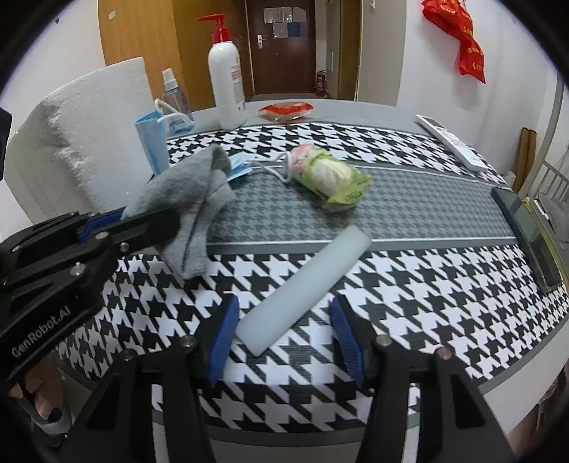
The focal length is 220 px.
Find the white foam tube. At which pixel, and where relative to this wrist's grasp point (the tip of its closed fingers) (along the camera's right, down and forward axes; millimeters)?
[306,292], offset (11, -8, -5)

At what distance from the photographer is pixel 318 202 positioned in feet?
0.61

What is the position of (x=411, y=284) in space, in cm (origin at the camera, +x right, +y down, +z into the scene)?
(8.9, 2.9, 13.2)

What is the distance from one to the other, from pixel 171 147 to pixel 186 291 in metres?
0.27

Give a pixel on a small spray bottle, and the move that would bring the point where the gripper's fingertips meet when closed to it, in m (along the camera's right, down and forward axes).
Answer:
[174,94], offset (-0.185, -0.283, 0.138)

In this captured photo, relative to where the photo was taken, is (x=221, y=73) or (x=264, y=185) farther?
(x=221, y=73)

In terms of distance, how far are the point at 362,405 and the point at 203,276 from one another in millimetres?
131

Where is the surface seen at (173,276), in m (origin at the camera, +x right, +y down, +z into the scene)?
(-0.082, 0.025, 0.145)

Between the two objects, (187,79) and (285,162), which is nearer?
(285,162)

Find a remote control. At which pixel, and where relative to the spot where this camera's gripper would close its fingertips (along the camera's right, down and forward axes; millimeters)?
(452, 141), offset (275, -203, 121)

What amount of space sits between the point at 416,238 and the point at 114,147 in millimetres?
295

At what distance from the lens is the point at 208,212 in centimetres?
12.4

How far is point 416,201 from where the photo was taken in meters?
0.18

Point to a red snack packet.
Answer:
[286,110]

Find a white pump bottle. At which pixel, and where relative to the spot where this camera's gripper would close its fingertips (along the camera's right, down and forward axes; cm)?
(228,86), offset (-8.2, -25.9, 11.5)

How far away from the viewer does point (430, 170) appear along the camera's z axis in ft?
0.73

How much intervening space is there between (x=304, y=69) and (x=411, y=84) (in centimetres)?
268.7

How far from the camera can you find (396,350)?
0.224ft

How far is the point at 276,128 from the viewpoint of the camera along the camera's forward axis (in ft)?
0.96

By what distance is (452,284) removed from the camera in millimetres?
128

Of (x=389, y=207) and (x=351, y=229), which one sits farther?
(x=389, y=207)

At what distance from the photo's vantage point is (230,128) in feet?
0.98

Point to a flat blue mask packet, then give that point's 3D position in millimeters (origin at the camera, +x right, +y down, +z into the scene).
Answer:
(239, 167), at (-43, -71, 196)
